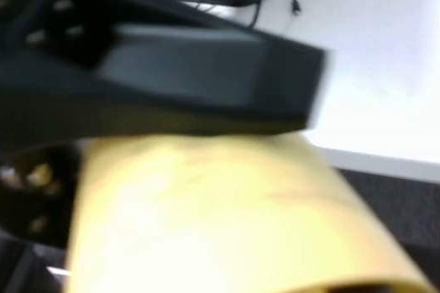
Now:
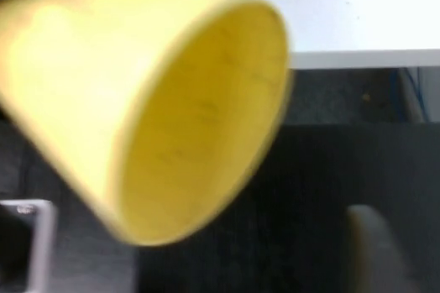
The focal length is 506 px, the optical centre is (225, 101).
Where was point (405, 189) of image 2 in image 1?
out of view
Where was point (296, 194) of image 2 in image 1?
out of view
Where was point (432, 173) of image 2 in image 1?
out of view
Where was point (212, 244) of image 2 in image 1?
out of view
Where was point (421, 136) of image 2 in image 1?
out of view
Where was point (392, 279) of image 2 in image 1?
on the gripper
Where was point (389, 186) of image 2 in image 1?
out of view
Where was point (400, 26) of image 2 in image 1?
out of view
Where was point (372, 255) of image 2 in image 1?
on the gripper
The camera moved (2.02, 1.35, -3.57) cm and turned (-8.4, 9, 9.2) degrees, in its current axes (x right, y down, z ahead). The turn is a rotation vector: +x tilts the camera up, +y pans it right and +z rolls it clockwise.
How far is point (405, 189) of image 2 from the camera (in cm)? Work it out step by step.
Match in image 1: out of view, so can't triangulate
Depth by eye ≈ 57.1 cm
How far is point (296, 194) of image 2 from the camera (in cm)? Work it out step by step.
Match in image 1: out of view, so can't triangulate
Depth by eye ≈ 56.6 cm
